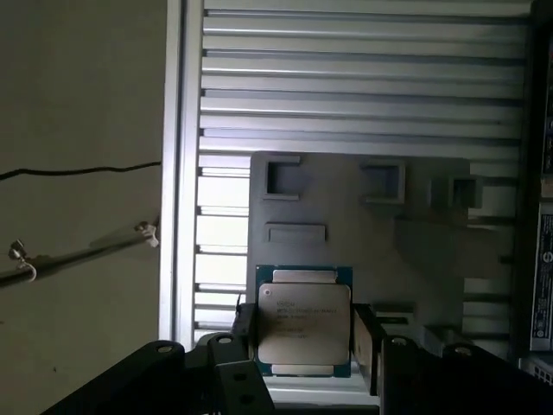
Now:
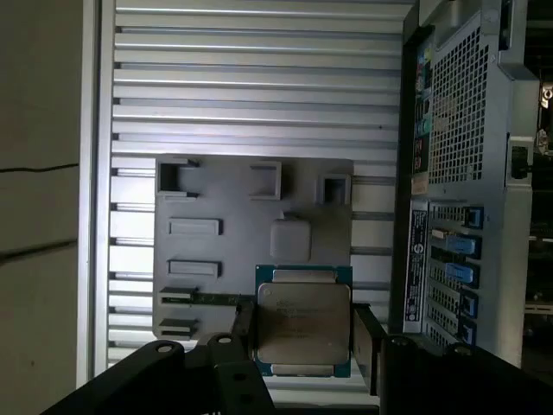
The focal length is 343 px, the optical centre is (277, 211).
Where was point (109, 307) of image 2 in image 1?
[194, 322]
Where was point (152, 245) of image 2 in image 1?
[244, 254]
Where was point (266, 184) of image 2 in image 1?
[375, 185]
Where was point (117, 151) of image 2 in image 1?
[204, 148]
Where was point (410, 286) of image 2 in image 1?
[538, 299]
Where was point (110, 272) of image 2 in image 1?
[195, 284]
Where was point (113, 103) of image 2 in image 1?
[201, 94]
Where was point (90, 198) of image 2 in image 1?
[174, 201]
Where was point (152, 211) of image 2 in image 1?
[245, 215]
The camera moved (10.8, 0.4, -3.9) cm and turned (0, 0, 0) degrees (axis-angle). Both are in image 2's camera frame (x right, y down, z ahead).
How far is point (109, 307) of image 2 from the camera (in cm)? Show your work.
Same point in image 1: (194, 322)
Lens distortion: small
Without the rotation = (194, 322) rotated by (0, 0, 0) degrees = (194, 322)
Disparity in x = 194 − 109 = 85 px
Pixels from centre = 194 − 277 = -83 px
Depth = (focal length × move right − pixels from centre × move ahead) ÷ disparity = (343 × 10.8 − (-83) × (-3.9)) ÷ 85 = (3704.4 − 323.7) ÷ 85 = 3380.7 ÷ 85 = 39.8 cm
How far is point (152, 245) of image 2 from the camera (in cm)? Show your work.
Same point in image 1: (244, 254)
Lens distortion: small
Without the rotation = (244, 254) rotated by (0, 0, 0) degrees = (244, 254)
Disparity in x = 244 − 152 = 92 px
Pixels from centre = 244 − 277 = -33 px
Depth = (focal length × move right − pixels from centre × move ahead) ÷ disparity = (343 × 10.8 − (-33) × (-3.9)) ÷ 92 = (3704.4 − 128.7) ÷ 92 = 3575.7 ÷ 92 = 38.9 cm
